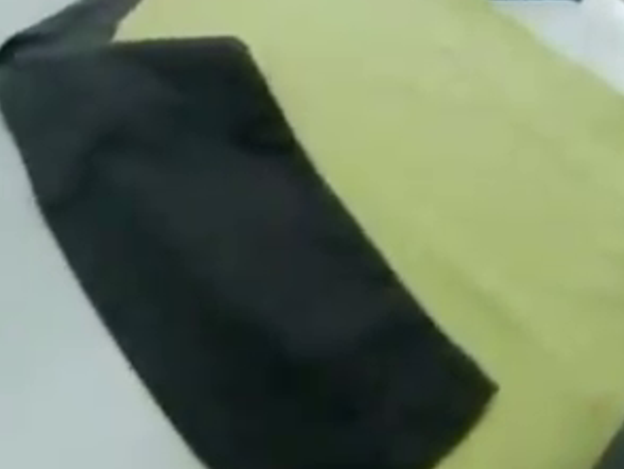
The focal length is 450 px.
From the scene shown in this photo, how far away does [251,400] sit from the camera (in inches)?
5.01

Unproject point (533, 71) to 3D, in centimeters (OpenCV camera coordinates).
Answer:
(15.6, -12.3, 27.9)

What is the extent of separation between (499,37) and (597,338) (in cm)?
24.7

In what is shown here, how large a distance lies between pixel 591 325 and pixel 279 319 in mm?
128

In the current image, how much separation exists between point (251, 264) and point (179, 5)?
22.7 cm

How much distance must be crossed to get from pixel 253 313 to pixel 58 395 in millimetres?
71

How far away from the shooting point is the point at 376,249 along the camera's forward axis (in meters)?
0.167

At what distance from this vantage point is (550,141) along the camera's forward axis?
229 mm

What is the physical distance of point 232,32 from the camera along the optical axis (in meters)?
0.257

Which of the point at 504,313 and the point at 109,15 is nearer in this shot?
the point at 504,313

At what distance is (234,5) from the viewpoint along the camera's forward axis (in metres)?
0.283

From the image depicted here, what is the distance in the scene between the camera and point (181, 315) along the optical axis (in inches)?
5.58

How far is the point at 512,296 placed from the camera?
16.2 cm

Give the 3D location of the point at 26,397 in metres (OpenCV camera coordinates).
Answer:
(-0.094, 0.049, 0.119)

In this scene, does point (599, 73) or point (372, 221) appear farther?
point (599, 73)

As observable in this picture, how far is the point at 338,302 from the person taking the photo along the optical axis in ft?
0.494

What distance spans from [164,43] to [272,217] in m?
0.121

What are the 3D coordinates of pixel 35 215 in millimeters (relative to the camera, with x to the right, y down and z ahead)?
(-114, -13, 163)

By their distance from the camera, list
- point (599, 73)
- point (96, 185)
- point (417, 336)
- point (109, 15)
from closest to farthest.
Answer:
point (417, 336) < point (96, 185) < point (109, 15) < point (599, 73)

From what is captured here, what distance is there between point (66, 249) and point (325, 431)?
0.116 metres

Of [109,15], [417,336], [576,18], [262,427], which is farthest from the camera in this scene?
[576,18]

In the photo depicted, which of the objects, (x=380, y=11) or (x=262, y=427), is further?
(x=380, y=11)

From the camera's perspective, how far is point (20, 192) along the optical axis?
0.558 ft
